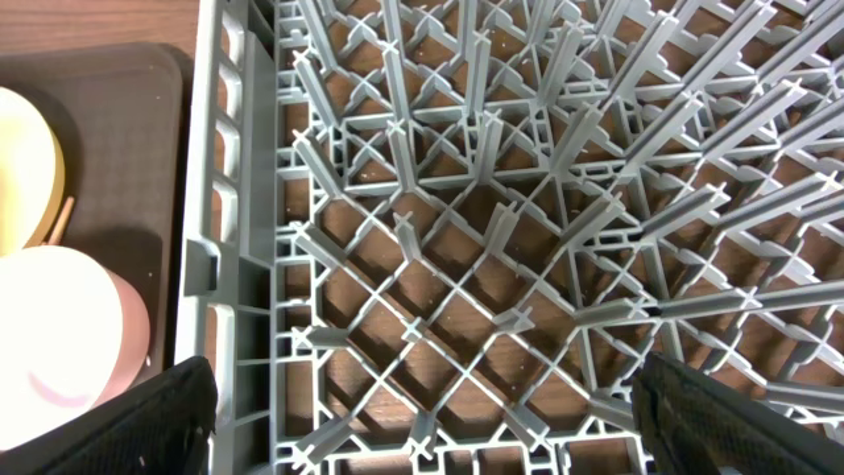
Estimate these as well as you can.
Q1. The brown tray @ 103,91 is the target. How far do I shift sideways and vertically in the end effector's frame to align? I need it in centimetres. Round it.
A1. 27 centimetres left; 3 centimetres up

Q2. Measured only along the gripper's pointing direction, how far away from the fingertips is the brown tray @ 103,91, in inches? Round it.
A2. 12 inches

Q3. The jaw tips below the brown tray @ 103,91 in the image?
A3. yes

